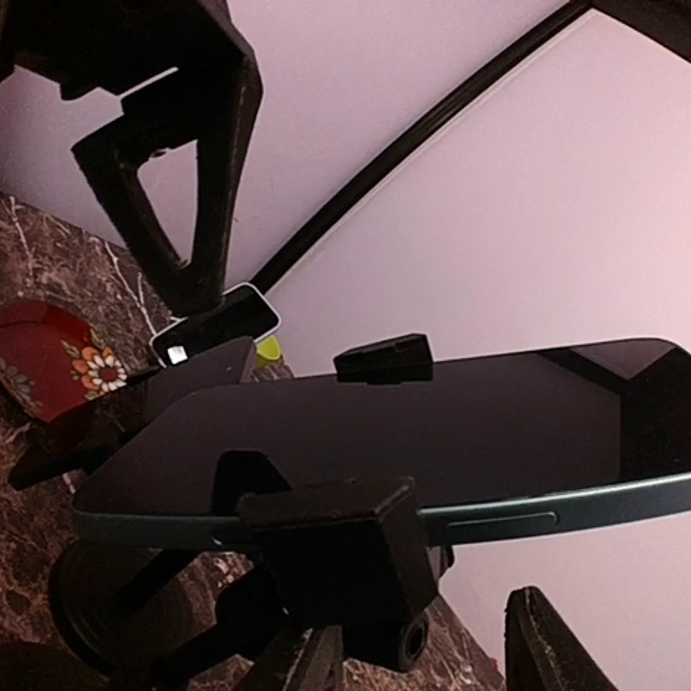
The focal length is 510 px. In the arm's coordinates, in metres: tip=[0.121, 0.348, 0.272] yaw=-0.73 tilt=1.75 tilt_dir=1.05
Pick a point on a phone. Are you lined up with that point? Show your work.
Phone: at (572, 438)
Where the gripper would land if lowered vertically: (424, 610)
Gap right in the image ≈ -0.010 m, ignoring height (the point only appears right of the landing spot because of the viewpoint)
Gap up in the image ≈ 0.001 m
Image right, in the arm's axes = (cos(yaw), sin(yaw)) = (cos(-0.73), sin(-0.73)) = (0.745, -0.667)
Image up, in the arm's axes = (-sin(yaw), cos(yaw)) = (0.667, 0.745)
Move = gap right * image right + gap up * image up = -0.010 * (0.745, -0.667) + 0.001 * (0.667, 0.745) = (-0.007, 0.007) m
New position = tip + move = (0.121, 0.348) + (-0.007, 0.007) = (0.114, 0.355) m
Distance to move = sqrt((-0.007)^2 + 0.007^2) = 0.010 m
Lined up (within 0.02 m)? 0.010 < 0.02, so yes
